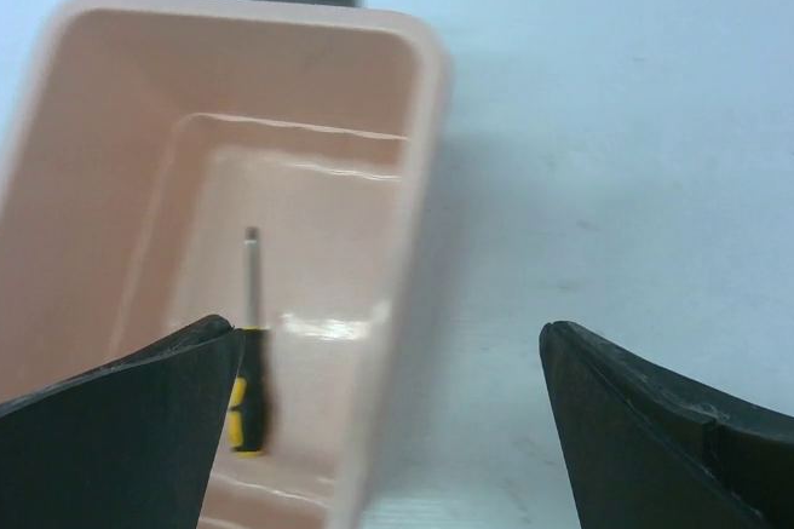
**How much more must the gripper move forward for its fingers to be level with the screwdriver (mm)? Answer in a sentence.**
In the pointing direction, the distance still to close between the jaws and the screwdriver is 72 mm.

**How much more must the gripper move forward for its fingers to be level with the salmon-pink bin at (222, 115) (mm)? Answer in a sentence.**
In the pointing direction, the distance still to close between the jaws and the salmon-pink bin is 224 mm.

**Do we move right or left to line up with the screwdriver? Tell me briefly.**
The screwdriver lies to the gripper's left.

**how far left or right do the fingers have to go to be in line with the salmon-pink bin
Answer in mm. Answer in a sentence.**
The off-center distance of the salmon-pink bin from the gripper centerline is 115 mm to the left.

